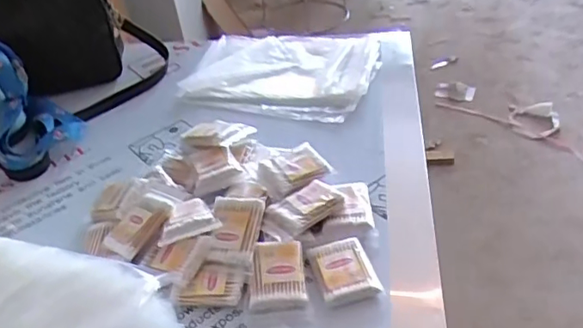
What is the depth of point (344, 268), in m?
0.570
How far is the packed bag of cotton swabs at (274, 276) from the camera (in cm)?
58.0
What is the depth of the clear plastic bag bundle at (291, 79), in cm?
94.1
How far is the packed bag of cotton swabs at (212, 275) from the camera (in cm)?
57.7
